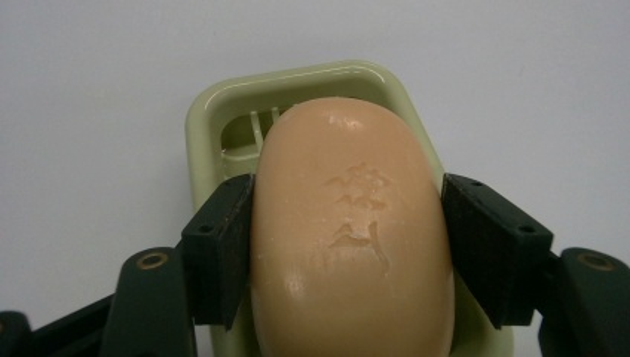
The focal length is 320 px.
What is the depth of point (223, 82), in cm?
12.1
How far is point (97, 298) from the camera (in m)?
0.12
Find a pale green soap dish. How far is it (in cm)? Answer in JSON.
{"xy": [236, 107], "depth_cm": 12.5}
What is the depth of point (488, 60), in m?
0.18
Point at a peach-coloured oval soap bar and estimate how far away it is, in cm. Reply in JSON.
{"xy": [352, 298], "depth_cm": 7.1}
